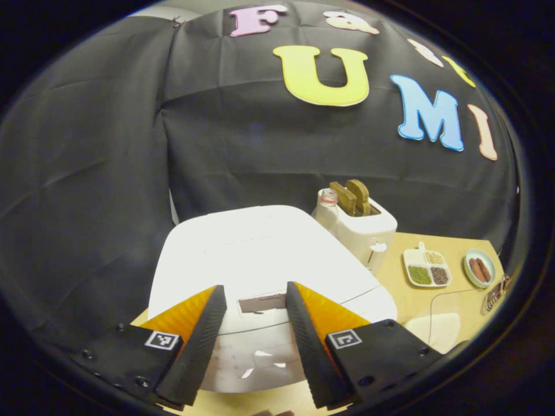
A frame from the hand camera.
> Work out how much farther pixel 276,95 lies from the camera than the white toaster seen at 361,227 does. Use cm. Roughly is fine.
21
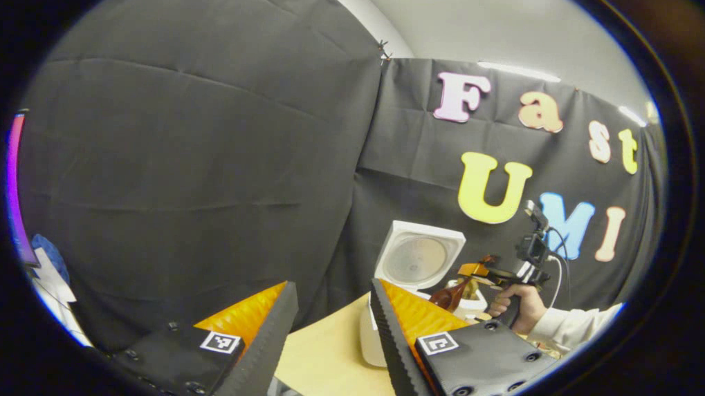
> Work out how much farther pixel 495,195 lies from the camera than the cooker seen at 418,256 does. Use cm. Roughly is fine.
22
